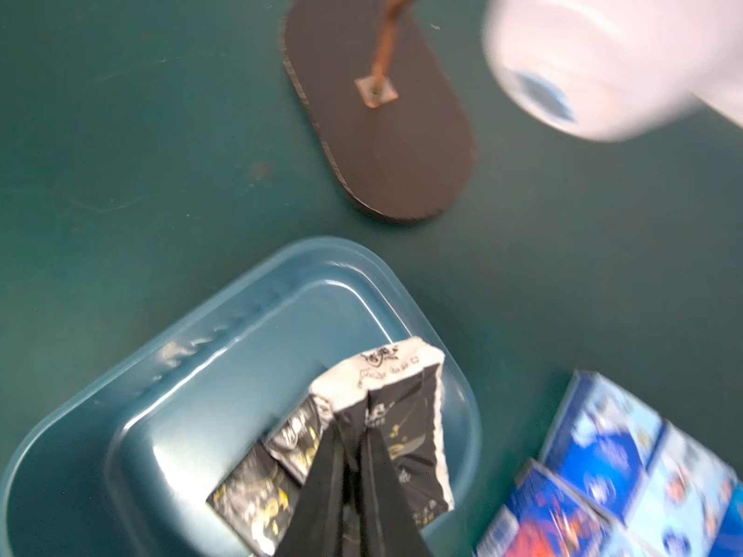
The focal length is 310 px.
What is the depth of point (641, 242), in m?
0.282
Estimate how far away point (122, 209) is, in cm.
25.9
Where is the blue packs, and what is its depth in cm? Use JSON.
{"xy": [602, 463], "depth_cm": 22.4}
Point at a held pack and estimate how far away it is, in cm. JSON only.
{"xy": [387, 380], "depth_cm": 9.6}
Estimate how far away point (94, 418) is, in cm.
19.9
